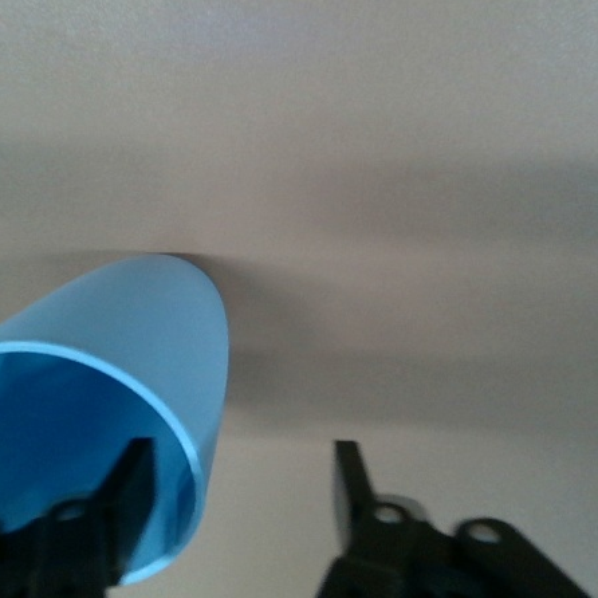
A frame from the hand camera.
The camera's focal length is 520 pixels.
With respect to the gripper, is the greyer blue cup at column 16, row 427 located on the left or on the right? left
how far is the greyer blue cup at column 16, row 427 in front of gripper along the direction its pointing 0.006 metres
